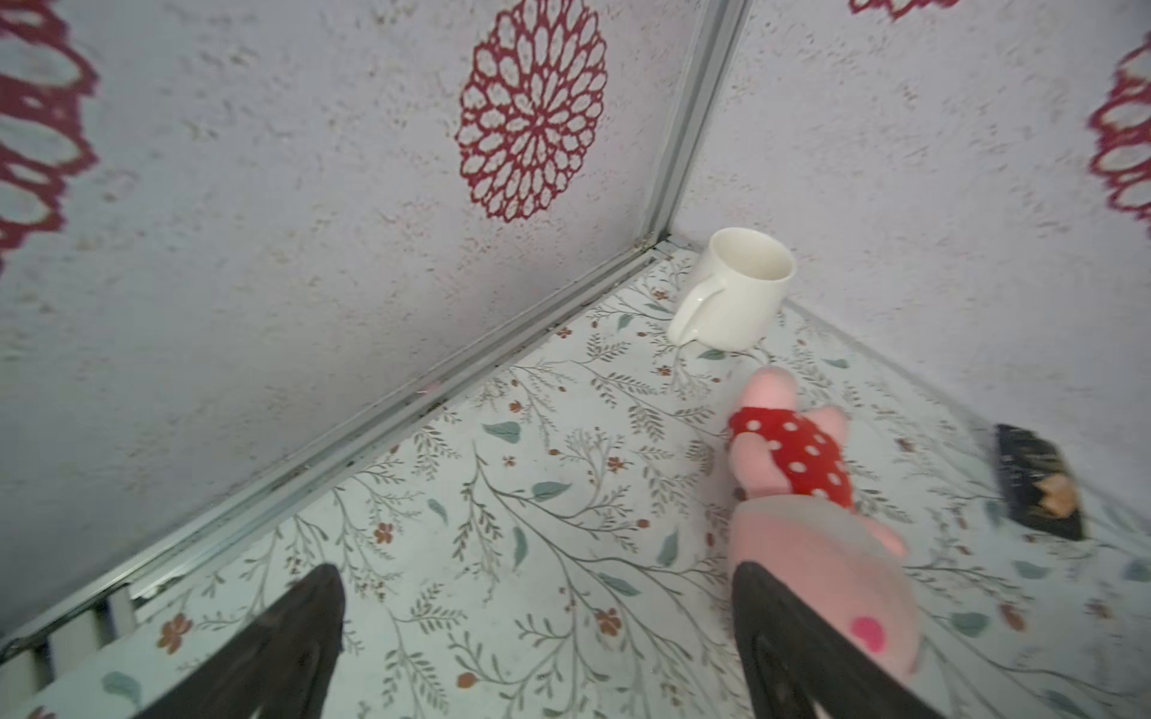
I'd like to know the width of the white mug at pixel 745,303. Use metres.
0.085 metres.
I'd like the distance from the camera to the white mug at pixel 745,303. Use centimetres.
36.7 centimetres.
